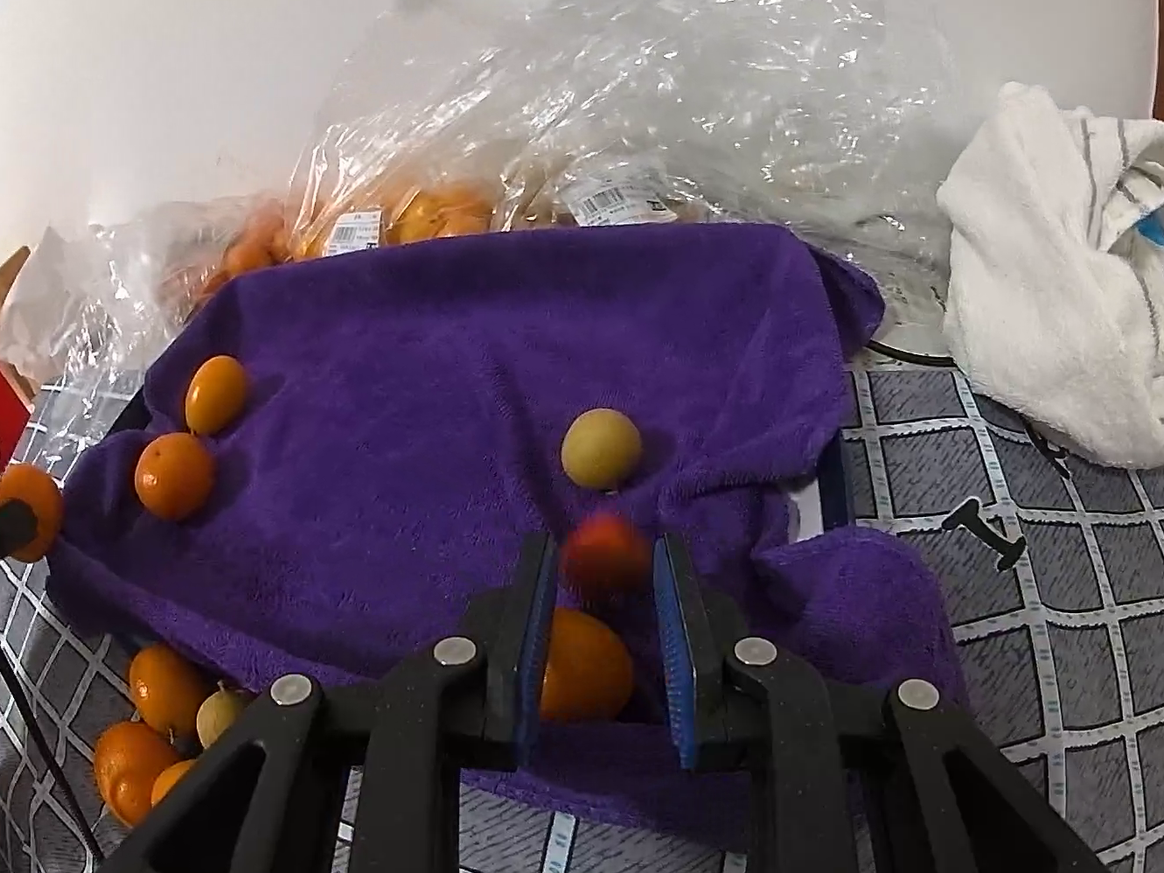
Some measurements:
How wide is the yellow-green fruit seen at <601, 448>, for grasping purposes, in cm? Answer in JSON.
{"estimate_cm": 2.4}

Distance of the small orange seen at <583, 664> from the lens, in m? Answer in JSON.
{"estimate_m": 0.108}

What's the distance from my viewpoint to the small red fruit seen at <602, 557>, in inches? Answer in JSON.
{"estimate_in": 5.1}

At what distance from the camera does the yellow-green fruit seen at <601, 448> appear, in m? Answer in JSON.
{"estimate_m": 0.163}

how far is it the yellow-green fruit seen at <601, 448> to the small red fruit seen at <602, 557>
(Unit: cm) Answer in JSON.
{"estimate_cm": 4.2}

